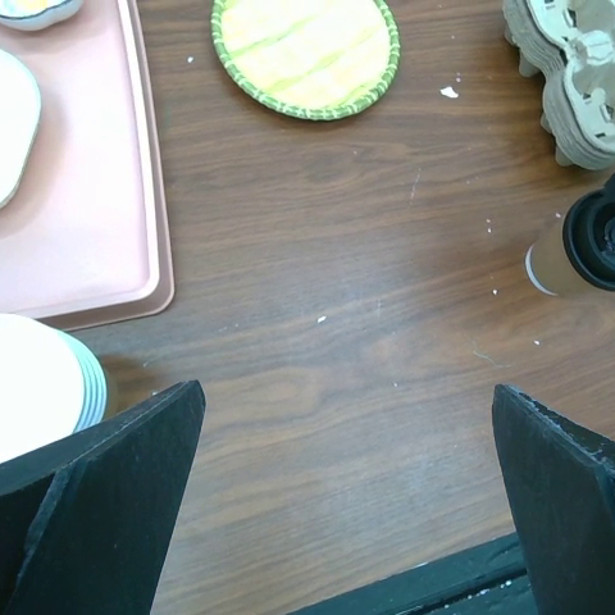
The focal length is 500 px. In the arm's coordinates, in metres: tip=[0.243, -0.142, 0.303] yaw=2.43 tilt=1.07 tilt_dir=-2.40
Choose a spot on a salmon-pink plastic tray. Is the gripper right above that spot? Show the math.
Salmon-pink plastic tray: pixel (76, 255)
Where the gripper would land: (286, 412)
Error right in the picture: about -0.171 m
Error up in the picture: about 0.120 m
Picture right, in the arm's axes = (cos(yaw), sin(yaw)) = (cos(2.43), sin(2.43)) = (-0.757, 0.653)
Picture up, in the arm's axes = (-sin(yaw), cos(yaw)) = (-0.653, -0.757)
Move = error right * picture right + error up * picture up = -0.171 * (-0.757, 0.653) + 0.120 * (-0.653, -0.757) = (0.051, -0.203) m
Target = tip + move = (0.243, -0.142) + (0.051, -0.203) = (0.294, -0.345) m
Length of the move = sqrt(0.051^2 + (-0.203)^2) = 0.209 m
Lined up (within 0.02 m)? 0.209 >= 0.02, so no
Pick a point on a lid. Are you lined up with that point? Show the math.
Lid: pixel (611, 237)
Where the gripper would land: (286, 412)
Error right in the picture: about 0.254 m
Error up in the picture: about 0.141 m
Picture right, in the arm's axes = (cos(yaw), sin(yaw)) = (cos(2.43), sin(2.43)) = (-0.757, 0.653)
Picture up, in the arm's axes = (-sin(yaw), cos(yaw)) = (-0.653, -0.757)
Move = error right * picture right + error up * picture up = 0.254 * (-0.757, 0.653) + 0.141 * (-0.653, -0.757) = (-0.284, 0.059) m
Target = tip + move = (0.243, -0.142) + (-0.284, 0.059) = (-0.041, -0.083) m
Length of the move = sqrt((-0.284)^2 + 0.059^2) = 0.290 m
Lined up (within 0.02 m)? 0.290 >= 0.02, so no
